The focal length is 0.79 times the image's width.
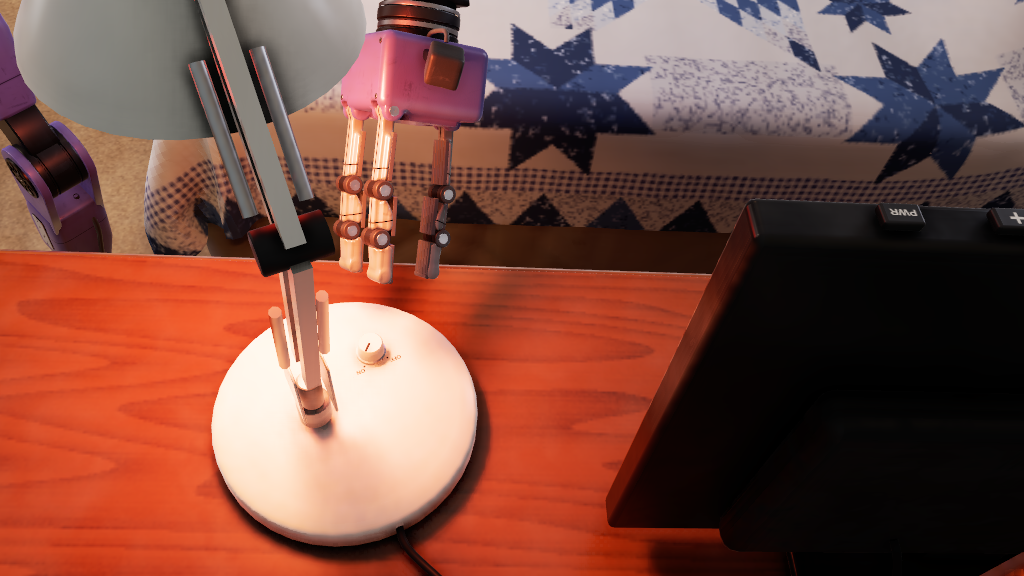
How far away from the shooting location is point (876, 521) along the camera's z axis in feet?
1.72

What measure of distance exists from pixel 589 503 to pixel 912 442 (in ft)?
0.94

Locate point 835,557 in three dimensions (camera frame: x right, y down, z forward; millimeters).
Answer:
(252, 210, 634)

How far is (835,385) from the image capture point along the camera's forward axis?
43.3 cm

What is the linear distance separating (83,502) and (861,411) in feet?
1.82

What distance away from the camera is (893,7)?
1.45 metres

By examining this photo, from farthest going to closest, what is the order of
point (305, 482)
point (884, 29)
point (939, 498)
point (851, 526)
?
point (884, 29)
point (305, 482)
point (851, 526)
point (939, 498)

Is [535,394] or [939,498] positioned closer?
[939,498]

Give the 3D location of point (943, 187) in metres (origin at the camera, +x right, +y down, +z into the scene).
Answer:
(0.733, -0.171, 1.382)

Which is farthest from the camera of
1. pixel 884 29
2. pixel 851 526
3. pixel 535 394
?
pixel 884 29

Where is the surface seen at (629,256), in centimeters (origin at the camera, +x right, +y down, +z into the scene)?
(22.1, -5.9, 153.3)

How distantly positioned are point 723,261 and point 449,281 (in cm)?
42.9

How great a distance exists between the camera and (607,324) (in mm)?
758

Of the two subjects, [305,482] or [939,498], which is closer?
[939,498]

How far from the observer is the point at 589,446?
683mm

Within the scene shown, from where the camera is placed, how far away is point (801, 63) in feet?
4.39

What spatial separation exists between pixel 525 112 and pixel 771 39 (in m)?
0.46

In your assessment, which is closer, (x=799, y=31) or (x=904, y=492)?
(x=904, y=492)

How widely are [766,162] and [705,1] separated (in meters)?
0.32

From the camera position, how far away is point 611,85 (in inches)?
49.79

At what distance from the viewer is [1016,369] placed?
423 mm

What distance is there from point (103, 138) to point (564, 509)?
65.30 inches

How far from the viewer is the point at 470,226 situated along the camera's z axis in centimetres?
145.6
